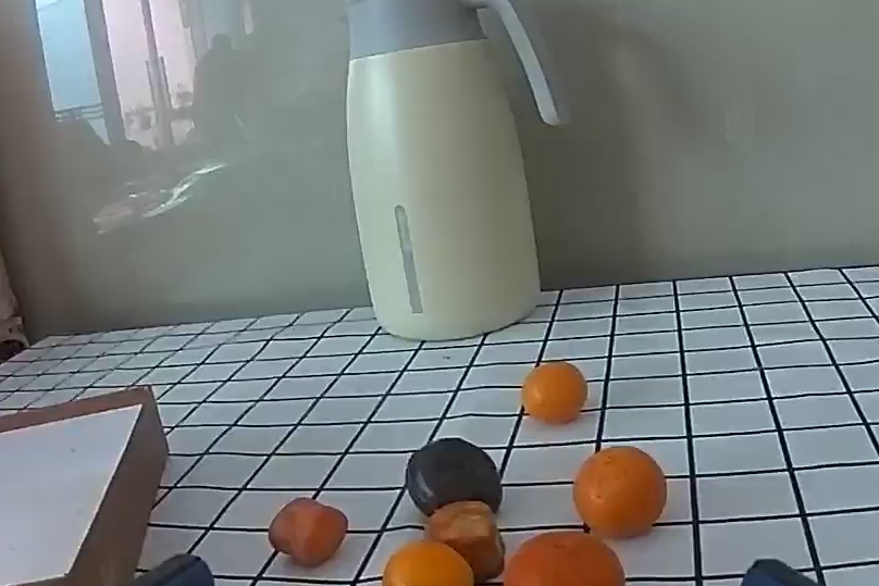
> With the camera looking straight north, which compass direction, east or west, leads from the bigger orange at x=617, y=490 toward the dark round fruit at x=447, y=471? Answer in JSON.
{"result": "west"}
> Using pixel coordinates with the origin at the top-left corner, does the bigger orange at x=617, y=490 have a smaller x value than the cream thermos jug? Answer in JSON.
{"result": "no"}
